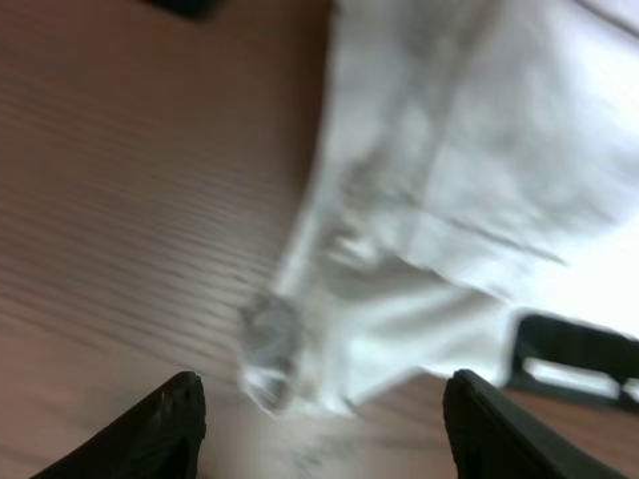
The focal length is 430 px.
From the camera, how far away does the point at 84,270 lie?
0.194 metres

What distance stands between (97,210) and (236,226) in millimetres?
60

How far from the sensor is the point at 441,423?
216 millimetres

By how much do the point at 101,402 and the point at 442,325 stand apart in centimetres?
16.8

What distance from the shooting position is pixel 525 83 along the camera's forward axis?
17.5 centimetres

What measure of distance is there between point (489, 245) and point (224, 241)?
0.375 ft

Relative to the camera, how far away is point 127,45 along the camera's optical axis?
0.171m

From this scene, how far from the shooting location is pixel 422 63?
0.173 m

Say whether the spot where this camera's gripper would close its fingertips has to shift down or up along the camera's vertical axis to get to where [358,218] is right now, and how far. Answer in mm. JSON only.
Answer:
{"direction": "up", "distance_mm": 43}

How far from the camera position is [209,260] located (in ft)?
0.633

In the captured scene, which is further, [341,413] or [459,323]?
[341,413]

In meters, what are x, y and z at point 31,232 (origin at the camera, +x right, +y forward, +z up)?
(-0.126, 0.189, 0.003)

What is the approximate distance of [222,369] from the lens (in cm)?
20.7

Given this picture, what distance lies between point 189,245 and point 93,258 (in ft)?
0.143

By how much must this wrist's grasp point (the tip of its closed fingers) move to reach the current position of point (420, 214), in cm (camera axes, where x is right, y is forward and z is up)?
(4.3, 8.9, 4.4)

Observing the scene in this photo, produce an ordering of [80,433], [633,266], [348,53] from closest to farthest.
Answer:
[348,53] < [633,266] < [80,433]

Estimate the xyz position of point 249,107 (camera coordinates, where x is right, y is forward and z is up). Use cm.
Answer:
(-2.9, 17.7, 5.4)

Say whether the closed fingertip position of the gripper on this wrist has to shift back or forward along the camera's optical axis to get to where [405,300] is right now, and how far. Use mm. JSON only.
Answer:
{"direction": "forward", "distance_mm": 96}

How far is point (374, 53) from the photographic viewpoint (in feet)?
0.563

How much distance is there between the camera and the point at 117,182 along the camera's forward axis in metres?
0.184

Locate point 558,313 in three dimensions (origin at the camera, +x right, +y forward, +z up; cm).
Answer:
(10.7, 19.1, -3.3)

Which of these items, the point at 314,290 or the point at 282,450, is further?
the point at 282,450

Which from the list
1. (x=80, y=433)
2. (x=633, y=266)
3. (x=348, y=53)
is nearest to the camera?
(x=348, y=53)

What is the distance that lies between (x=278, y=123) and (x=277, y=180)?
0.024 meters

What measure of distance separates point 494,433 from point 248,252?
139 millimetres

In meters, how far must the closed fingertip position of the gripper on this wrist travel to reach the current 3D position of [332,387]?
0.115
